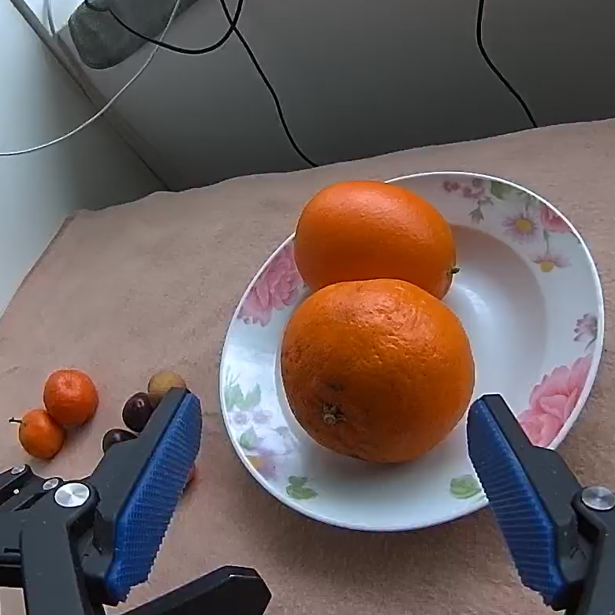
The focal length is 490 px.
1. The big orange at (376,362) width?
approximately 69 millimeters
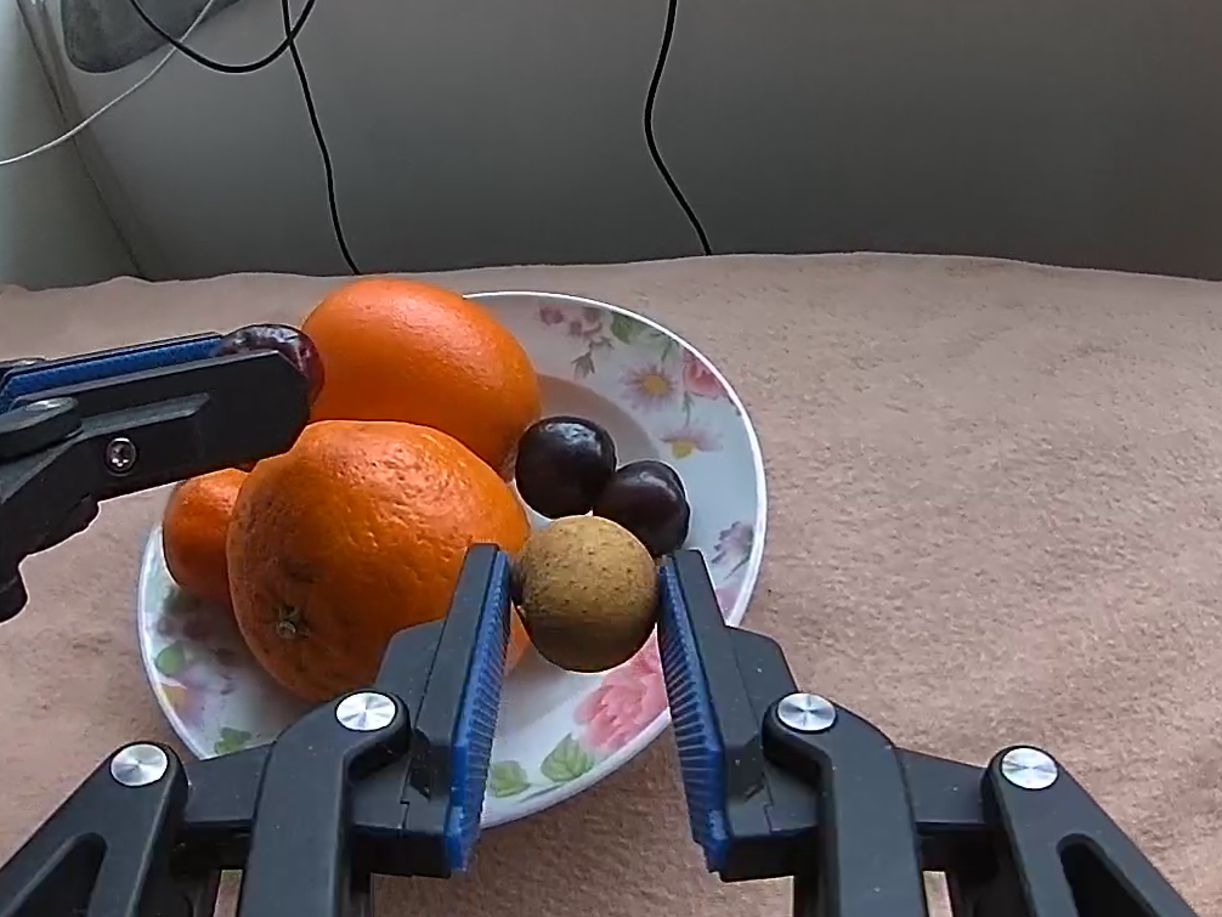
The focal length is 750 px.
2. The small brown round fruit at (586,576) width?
approximately 21 millimeters
